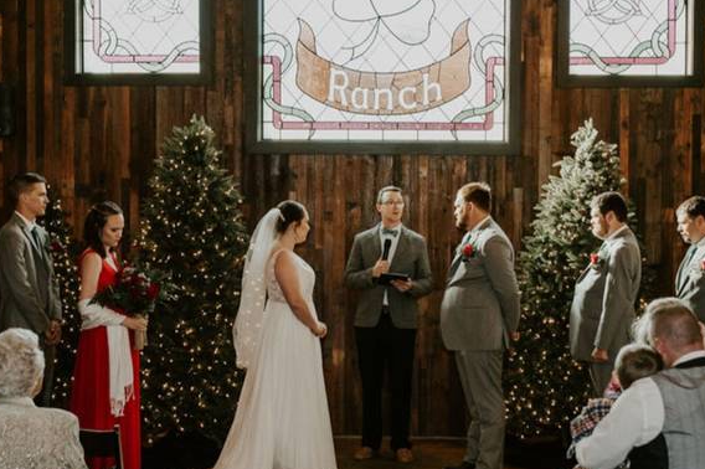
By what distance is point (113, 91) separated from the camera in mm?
9487

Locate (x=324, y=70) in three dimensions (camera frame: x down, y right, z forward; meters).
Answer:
(-1.27, -0.22, 9.51)

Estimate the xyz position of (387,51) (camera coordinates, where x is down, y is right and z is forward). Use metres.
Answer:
(-1.41, 0.27, 9.51)

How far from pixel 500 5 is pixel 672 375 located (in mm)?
5846

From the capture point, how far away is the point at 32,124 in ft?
31.2

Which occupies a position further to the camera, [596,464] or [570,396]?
[570,396]

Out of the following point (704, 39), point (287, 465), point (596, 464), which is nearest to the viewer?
point (596, 464)

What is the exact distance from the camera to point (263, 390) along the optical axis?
24.5ft

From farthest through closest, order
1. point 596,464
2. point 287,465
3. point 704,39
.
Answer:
point 704,39 → point 287,465 → point 596,464

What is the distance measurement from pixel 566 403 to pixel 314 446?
177 centimetres

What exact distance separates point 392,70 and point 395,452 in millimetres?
2910

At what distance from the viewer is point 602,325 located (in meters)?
7.45

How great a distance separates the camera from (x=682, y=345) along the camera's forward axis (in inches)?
165

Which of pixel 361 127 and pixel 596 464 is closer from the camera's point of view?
pixel 596 464

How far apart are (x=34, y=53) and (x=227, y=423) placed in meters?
3.36

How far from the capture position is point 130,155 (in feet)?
31.2

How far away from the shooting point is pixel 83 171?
9509 mm

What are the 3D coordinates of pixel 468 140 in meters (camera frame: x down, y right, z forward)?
(-0.72, 0.89, 9.49)

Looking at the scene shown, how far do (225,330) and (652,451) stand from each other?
4561mm

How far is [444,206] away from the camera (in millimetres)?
9394

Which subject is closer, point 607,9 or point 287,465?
point 287,465

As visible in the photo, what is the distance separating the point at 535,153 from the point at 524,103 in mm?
390

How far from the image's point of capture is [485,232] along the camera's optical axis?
25.3 feet
